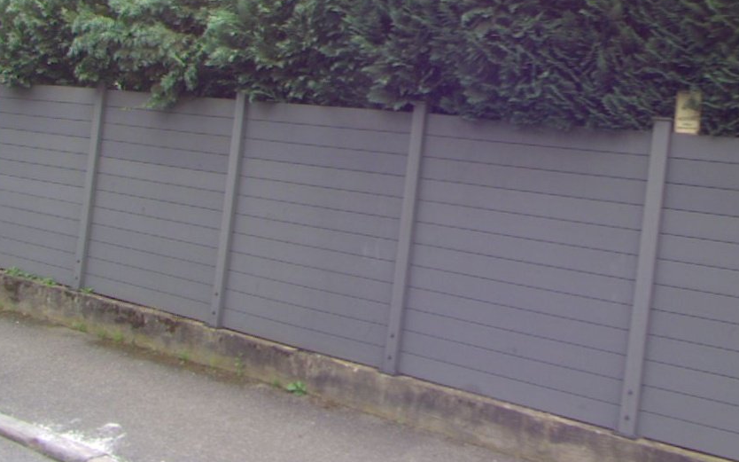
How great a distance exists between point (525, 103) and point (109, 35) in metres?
3.93

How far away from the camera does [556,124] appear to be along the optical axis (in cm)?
553

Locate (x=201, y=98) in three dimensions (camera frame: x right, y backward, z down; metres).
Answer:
(-1.40, -7.62, -1.08)

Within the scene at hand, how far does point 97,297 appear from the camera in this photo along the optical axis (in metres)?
8.25

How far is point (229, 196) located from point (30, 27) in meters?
2.93

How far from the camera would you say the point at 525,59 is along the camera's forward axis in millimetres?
5424

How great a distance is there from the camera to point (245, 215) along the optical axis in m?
7.24

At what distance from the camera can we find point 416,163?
20.3 feet

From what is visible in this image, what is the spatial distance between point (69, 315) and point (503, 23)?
500cm

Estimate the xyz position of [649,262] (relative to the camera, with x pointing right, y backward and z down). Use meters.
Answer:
(1.69, -5.12, 0.18)

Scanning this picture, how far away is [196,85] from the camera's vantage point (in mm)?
7501

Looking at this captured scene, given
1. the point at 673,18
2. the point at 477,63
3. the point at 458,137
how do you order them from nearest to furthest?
1. the point at 673,18
2. the point at 477,63
3. the point at 458,137

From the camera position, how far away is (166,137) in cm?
789

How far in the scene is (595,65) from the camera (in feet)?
17.3

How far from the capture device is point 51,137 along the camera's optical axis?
8.89 meters

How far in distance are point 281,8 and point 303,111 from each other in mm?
820

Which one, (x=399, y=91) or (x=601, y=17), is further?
(x=399, y=91)

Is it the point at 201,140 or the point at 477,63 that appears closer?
the point at 477,63

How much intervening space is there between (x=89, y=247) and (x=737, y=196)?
230 inches

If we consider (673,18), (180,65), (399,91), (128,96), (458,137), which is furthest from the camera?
(128,96)

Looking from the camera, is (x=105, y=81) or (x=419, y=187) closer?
(x=419, y=187)

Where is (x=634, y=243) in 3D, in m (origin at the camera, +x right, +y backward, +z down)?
(1.64, -5.25, 0.07)

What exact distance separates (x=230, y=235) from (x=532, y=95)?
294cm
